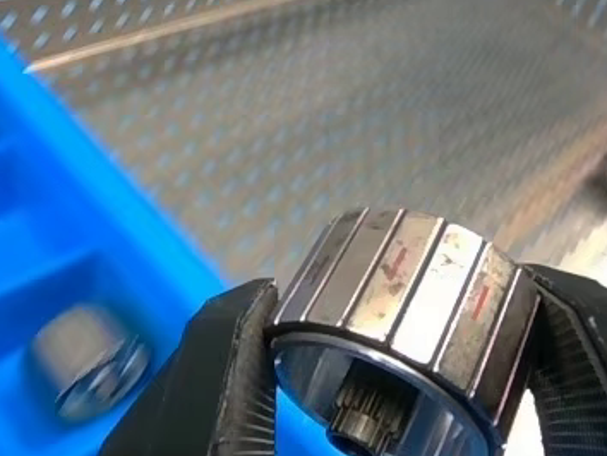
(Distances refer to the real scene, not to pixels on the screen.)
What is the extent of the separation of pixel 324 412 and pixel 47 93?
7.50 inches

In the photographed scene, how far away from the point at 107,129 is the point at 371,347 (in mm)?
259

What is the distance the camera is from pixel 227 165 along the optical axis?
319 millimetres

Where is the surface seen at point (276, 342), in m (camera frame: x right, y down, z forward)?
(-0.003, 0.016, 0.093)

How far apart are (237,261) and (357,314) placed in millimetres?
196

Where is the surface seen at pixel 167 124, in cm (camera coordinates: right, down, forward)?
(-6.6, -5.0, 32.8)

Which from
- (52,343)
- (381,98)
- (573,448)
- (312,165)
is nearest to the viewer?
(573,448)

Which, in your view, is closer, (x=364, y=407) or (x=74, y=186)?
(x=364, y=407)

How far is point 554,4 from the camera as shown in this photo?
0.514m

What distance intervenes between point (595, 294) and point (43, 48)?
316 millimetres

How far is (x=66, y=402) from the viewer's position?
20.5 centimetres

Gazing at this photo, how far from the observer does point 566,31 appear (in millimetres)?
503

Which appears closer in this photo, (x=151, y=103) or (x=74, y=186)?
(x=74, y=186)

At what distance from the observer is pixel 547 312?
0.091m

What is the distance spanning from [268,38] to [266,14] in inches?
1.12

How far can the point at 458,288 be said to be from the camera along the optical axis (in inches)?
3.48

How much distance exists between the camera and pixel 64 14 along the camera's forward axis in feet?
1.094

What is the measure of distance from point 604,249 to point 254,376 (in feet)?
0.973

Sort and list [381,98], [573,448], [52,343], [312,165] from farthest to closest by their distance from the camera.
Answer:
[381,98], [312,165], [52,343], [573,448]

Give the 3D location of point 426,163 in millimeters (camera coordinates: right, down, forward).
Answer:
(65, -34, 356)

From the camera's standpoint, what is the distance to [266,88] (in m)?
0.369

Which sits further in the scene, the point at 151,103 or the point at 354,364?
the point at 151,103

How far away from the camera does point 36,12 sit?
0.322 meters
